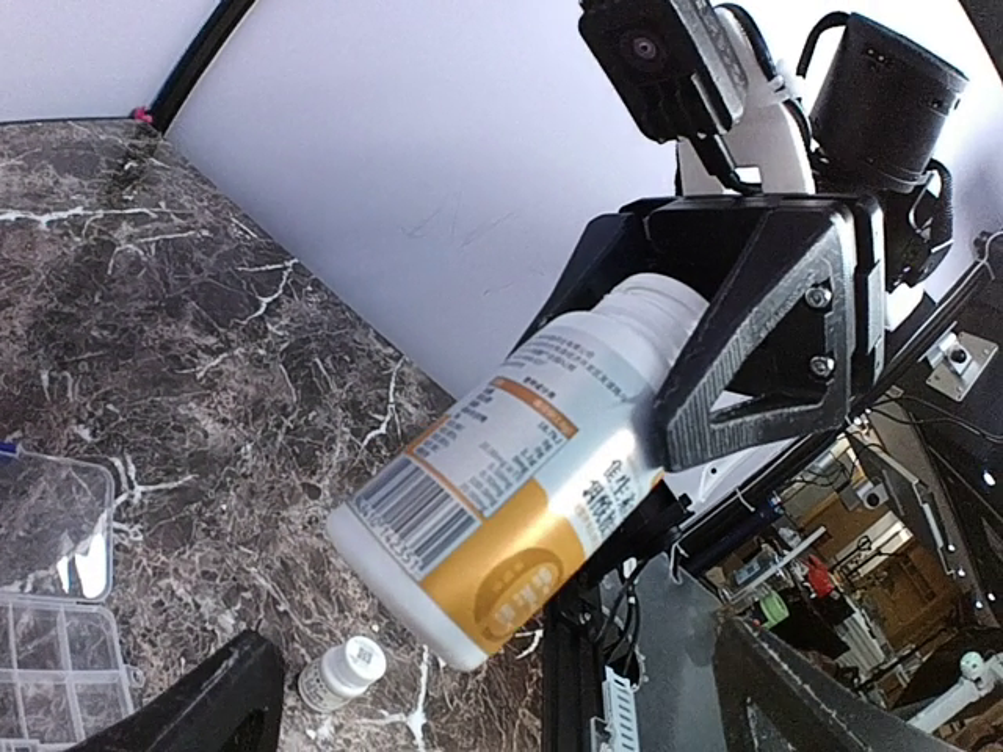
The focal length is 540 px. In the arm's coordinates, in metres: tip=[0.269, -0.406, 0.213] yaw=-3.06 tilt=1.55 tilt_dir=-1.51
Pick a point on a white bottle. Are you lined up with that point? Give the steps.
White bottle: at (472, 528)
Where the gripper would land if lowered straight down: (478, 676)
Offset right in the image ≈ -0.018 m
Offset up in the image ≈ 0.017 m
Image right, in the arm's axes = (cos(yaw), sin(yaw)) = (cos(-3.06), sin(-3.06)) = (-0.997, -0.082)
Image up, in the arm's axes = (-sin(yaw), cos(yaw)) = (0.082, -0.997)
Move = offset right × image right + offset up × image up = -0.018 × (-0.997, -0.082) + 0.017 × (0.082, -0.997) = (0.019, -0.015) m
New position = tip + move = (0.269, -0.406) + (0.019, -0.015) = (0.288, -0.421) m
Distance to move = √(0.019² + (-0.015)²) = 0.024 m
Lined up (within 0.02 m)? 0.024 ≥ 0.02, so no
